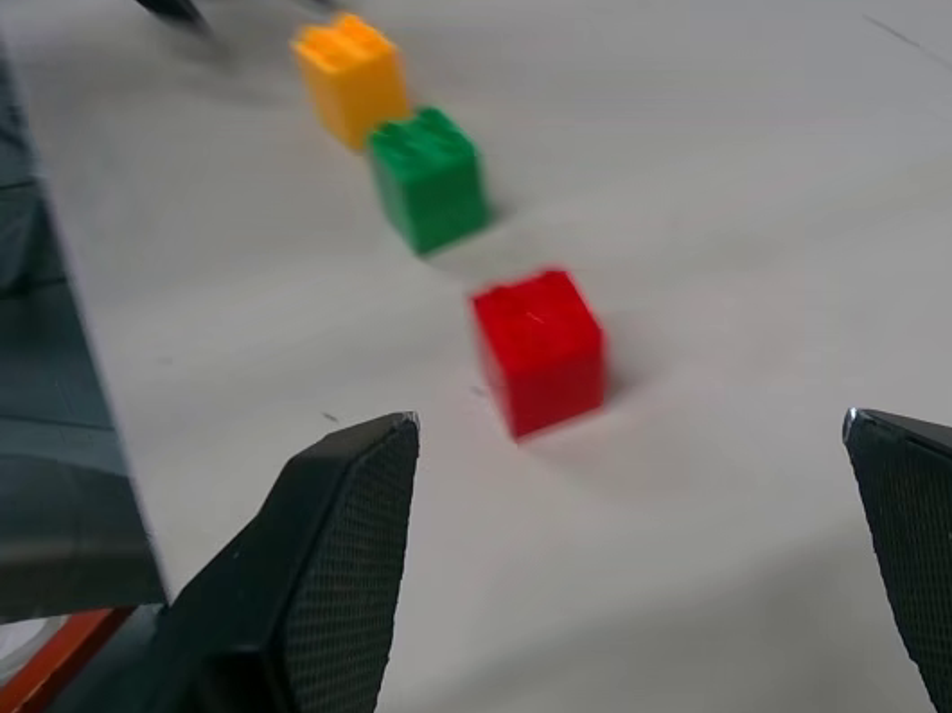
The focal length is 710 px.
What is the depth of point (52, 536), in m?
0.430
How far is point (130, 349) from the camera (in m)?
0.239
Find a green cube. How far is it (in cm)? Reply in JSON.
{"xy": [424, 164], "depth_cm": 24.0}
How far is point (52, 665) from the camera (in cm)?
67.1
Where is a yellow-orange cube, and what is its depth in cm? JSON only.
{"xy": [352, 69], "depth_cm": 27.3}
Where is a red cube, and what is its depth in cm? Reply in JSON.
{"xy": [541, 338], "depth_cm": 19.6}
